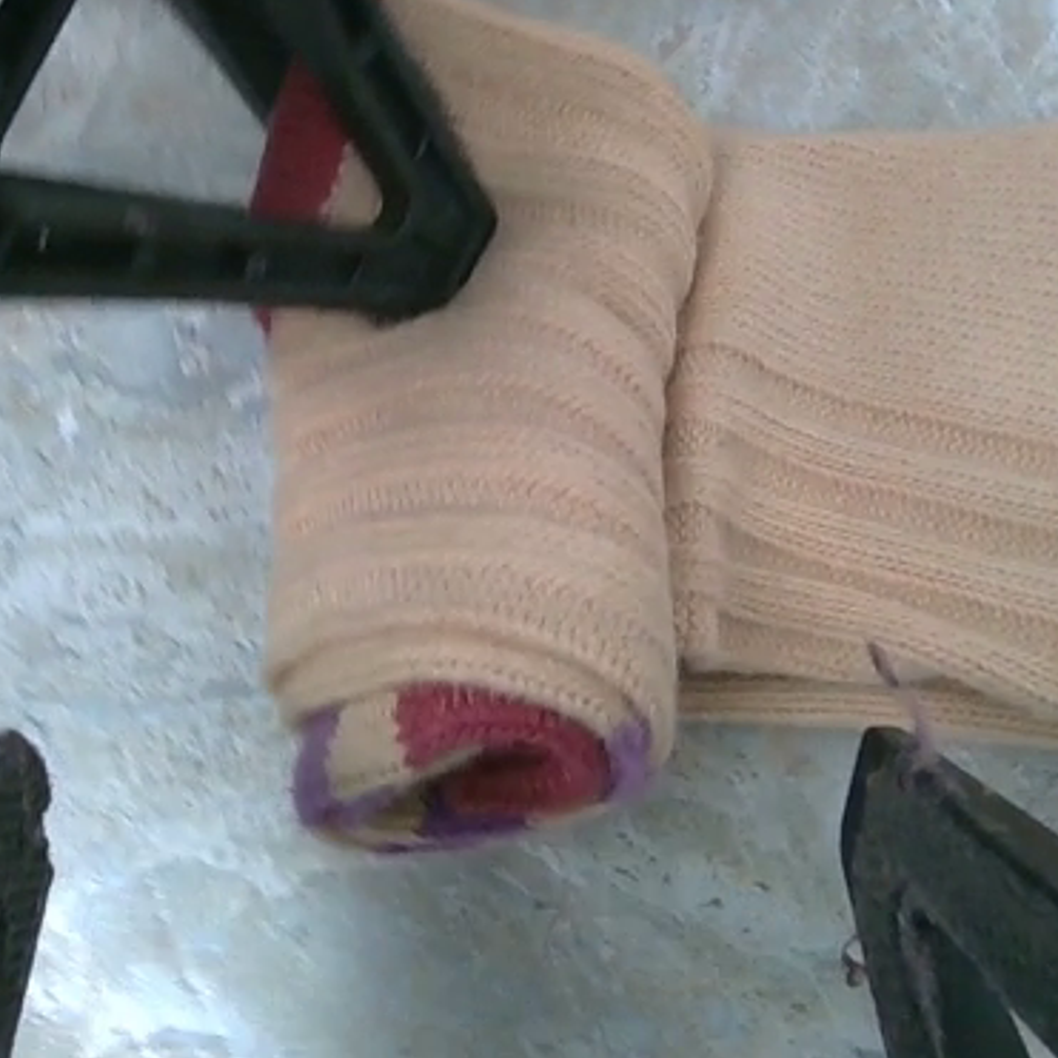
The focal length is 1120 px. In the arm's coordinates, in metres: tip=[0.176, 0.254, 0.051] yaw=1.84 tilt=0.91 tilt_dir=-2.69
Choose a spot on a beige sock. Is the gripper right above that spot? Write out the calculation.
Beige sock: at (762, 406)
Going straight down, the gripper lands at: (500, 816)
Gap right in the picture: about 0.033 m
Gap up in the picture: about 0.051 m
Picture right, in the arm's axes = (cos(yaw), sin(yaw)) = (cos(1.84), sin(1.84)) = (-0.266, 0.964)
Picture up, in the arm's axes = (-sin(yaw), cos(yaw)) = (-0.964, -0.266)
Move = gap right * picture right + gap up * picture up = 0.033 * (-0.266, 0.964) + 0.051 * (-0.964, -0.266) = (-0.058, 0.018) m
Goal = tip + move = (0.176, 0.254) + (-0.058, 0.018) = (0.118, 0.272) m
Length of the move = sqrt((-0.058)^2 + 0.018^2) = 0.061 m
Lined up (within 0.02 m)? 0.061 >= 0.02, so no
